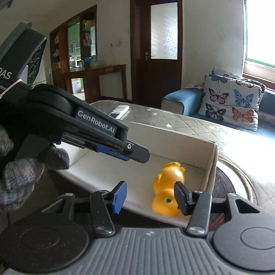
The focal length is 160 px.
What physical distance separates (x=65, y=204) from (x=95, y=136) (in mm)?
56

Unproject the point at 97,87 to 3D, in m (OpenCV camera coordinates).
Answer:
(-0.795, -0.979, 2.922)

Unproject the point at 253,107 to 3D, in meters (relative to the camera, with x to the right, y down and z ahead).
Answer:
(1.096, -0.310, 1.191)

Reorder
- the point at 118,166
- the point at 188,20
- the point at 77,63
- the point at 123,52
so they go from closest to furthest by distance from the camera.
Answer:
the point at 118,166 < the point at 188,20 < the point at 123,52 < the point at 77,63

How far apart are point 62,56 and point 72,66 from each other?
0.460 metres

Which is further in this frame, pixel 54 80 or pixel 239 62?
pixel 54 80

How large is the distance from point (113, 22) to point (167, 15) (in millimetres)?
897

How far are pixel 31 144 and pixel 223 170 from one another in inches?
13.64

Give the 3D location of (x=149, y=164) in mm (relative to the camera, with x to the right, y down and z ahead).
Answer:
(24, 58, 332)

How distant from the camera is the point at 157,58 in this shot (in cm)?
220.3

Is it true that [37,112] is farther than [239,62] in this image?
No

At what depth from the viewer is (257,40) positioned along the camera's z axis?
152.2 centimetres

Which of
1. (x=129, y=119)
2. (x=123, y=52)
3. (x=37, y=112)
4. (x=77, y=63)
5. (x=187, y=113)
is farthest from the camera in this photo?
(x=77, y=63)

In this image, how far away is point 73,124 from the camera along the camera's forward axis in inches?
3.86

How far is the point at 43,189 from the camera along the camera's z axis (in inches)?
10.88

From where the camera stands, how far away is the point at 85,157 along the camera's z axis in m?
0.358

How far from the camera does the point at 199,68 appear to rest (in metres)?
1.719

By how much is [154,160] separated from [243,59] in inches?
71.82

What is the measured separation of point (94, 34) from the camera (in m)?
2.657

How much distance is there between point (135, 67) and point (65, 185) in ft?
7.821

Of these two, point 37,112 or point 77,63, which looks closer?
point 37,112

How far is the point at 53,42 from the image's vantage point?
3450 mm

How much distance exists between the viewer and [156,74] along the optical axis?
2.266m
